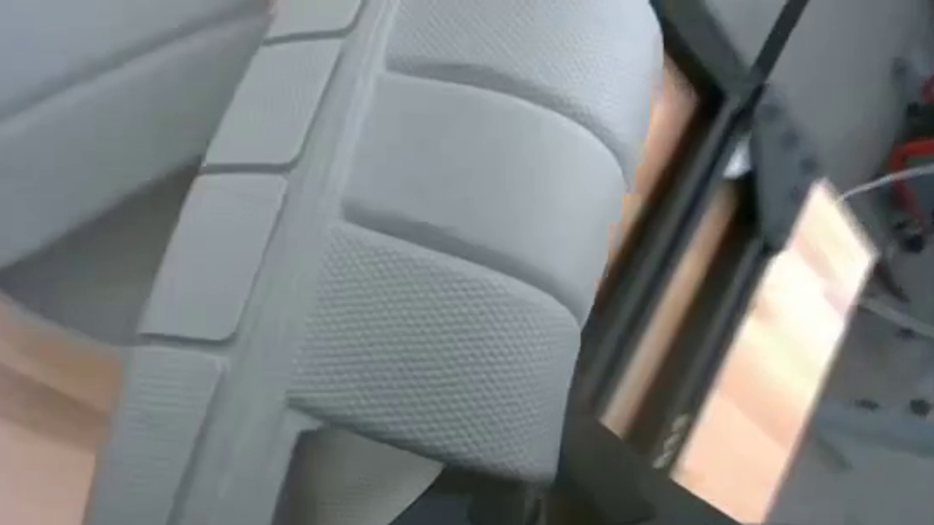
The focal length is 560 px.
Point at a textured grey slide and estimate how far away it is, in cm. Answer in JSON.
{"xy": [373, 291], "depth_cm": 7.9}
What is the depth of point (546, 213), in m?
0.082
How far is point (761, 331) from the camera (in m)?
0.300
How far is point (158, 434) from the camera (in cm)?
7.8
